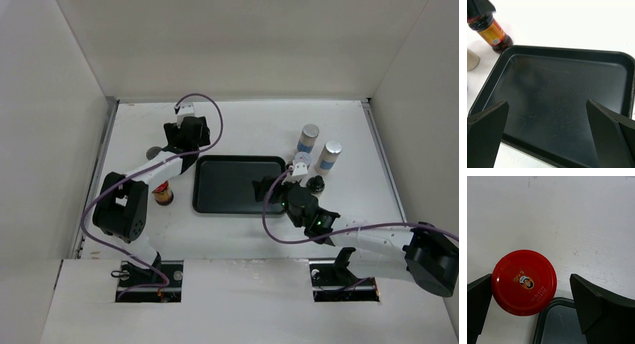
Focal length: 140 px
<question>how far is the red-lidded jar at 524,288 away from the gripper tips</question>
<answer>2.0 cm</answer>
